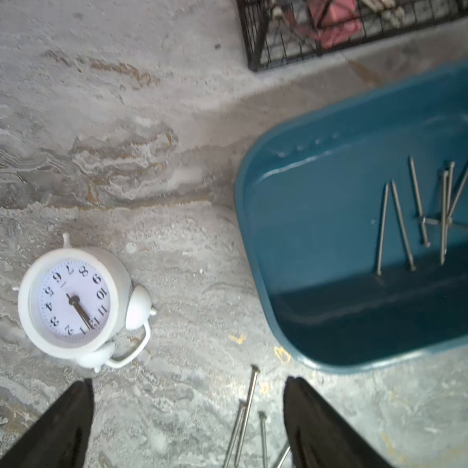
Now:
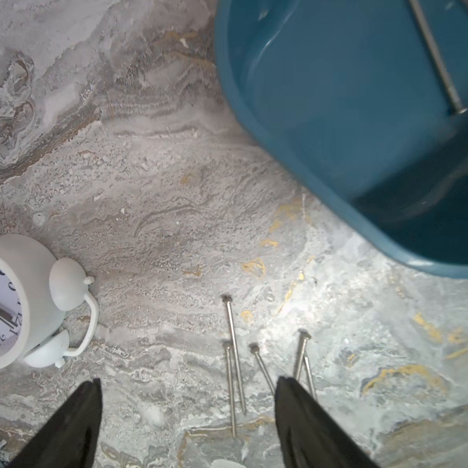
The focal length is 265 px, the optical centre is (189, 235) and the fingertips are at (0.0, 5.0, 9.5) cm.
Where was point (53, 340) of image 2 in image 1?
[106, 348]
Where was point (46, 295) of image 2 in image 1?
[123, 313]
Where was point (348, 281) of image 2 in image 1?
[345, 390]
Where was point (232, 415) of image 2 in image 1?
[225, 464]
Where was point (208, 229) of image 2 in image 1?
[259, 312]
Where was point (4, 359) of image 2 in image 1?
[67, 352]
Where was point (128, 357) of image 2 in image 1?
[157, 385]
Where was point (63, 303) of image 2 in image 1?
[130, 323]
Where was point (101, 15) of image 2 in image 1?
[240, 138]
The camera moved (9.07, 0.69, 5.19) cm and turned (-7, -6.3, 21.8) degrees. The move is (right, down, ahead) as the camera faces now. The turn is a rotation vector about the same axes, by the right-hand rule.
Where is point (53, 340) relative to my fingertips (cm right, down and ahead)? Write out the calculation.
Match in image 1: (106, 348)
Lens distortion: small
Corrected for the turn = (106, 348) rotated by (7, 6.3, -21.8) degrees = (178, 326)
Parallax in x = 178 - 53 = 125 px
Pixels from centre = 178 - 189 = -11 px
Depth = (focal length * move right - pixels from centre * move ahead) / parallax = (265 * 9.07 - (-11) * 5.19) / 125 = (2403.55 - (-57.09)) / 125 = 2460.64 / 125 = 19.7 cm
Right of the camera ~ -10.1 cm
Down from the camera ~ 7.3 cm
Offset = (right, down, depth) - fingertips = (-10.1, 7.3, 19.7) - (0.0, 5.0, 9.5) = (-10.1, 2.3, 10.2) cm
Would the fingertips close on that exact spot? no
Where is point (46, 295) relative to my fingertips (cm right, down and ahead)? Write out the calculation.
Match in image 1: (123, 313)
Lens distortion: small
Corrected for the turn = (123, 313) rotated by (7, 6.3, -21.8) degrees = (180, 291)
Parallax in x = 180 - 46 = 134 px
Pixels from centre = 180 - 189 = -9 px
Depth = (focal length * move right - pixels from centre * move ahead) / parallax = (265 * 9.07 - (-9) * 5.19) / 134 = (2403.55 - (-46.71)) / 134 = 2450.26 / 134 = 18.3 cm
Right of the camera ~ -9.9 cm
Down from the camera ~ 3.9 cm
Offset = (right, down, depth) - fingertips = (-9.9, 3.9, 18.3) - (0.0, 5.0, 9.5) = (-9.9, -1.1, 8.8) cm
Would the fingertips close on that exact spot? no
